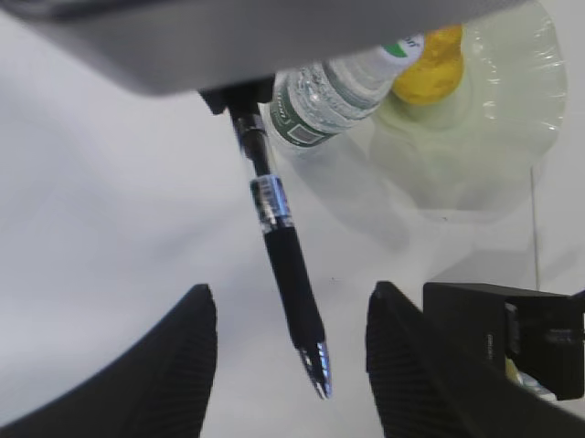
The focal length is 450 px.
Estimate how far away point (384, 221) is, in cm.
41.7
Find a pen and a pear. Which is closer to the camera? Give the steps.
Pen: at (283, 245), depth ≈ 16.4 cm
Pear: at (431, 74), depth ≈ 38.0 cm
Compare the depths: 16.4 < 38.0
Closer to the camera: pen
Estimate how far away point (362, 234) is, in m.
0.409
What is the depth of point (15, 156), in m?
0.334
